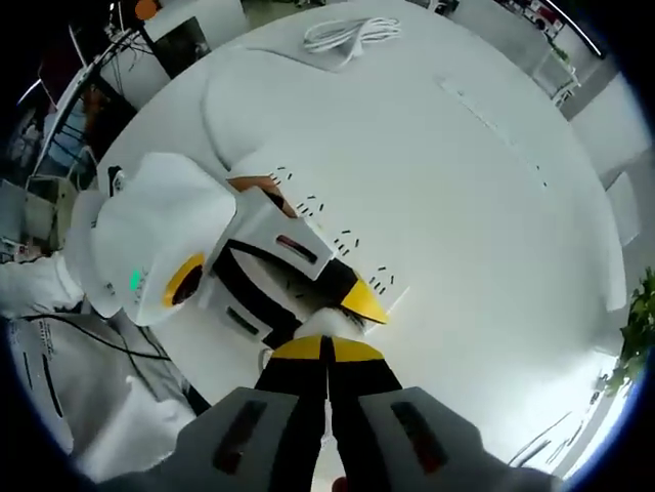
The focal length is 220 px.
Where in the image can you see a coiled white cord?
(350, 33)

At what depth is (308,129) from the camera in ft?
0.779

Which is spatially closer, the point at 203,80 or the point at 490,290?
the point at 490,290

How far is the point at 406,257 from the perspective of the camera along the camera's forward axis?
210mm

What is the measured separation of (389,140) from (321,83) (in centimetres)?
13.9

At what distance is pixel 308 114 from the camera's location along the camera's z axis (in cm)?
24.2

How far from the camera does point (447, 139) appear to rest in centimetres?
23.8

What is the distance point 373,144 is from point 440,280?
0.172 m

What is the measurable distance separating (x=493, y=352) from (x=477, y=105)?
15.50 inches

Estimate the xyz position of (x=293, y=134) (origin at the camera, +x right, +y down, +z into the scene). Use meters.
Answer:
(-0.042, -0.131, 0.236)

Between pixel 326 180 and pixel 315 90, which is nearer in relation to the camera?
pixel 326 180

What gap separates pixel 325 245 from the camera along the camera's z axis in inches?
5.06

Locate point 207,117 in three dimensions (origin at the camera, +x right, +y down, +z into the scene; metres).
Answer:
(-0.180, -0.188, 0.247)

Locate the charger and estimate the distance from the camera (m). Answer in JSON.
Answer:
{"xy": [325, 326], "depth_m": 0.132}

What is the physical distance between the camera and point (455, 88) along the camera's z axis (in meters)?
0.262

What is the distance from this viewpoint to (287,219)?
0.406ft

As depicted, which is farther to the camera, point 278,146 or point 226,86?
point 226,86

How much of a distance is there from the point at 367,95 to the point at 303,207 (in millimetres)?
202

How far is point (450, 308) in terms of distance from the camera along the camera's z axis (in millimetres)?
200

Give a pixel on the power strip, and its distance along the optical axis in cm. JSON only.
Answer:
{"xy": [338, 231], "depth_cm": 18.5}
